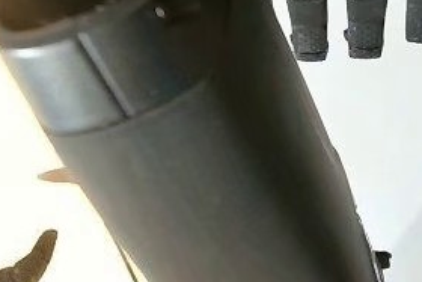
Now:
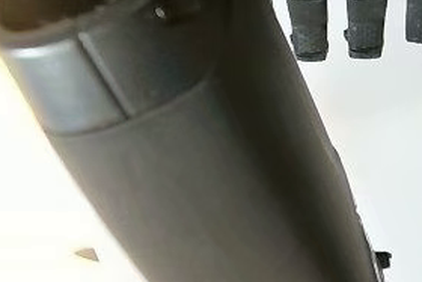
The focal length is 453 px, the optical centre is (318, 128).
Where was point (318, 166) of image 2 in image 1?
on the gripper
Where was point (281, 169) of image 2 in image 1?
on the gripper
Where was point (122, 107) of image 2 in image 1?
on the gripper
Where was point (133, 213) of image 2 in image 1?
on the gripper
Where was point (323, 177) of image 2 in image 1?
on the gripper
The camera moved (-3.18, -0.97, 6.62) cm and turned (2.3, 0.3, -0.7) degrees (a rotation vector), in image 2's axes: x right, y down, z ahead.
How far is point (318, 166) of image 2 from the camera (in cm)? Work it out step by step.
Match in image 1: it moves with the camera, so can't triangulate
Depth by eye ≈ 7.1 cm
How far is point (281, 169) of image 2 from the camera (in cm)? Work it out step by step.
Match in image 1: it moves with the camera, so can't triangulate
Depth by eye ≈ 6.4 cm
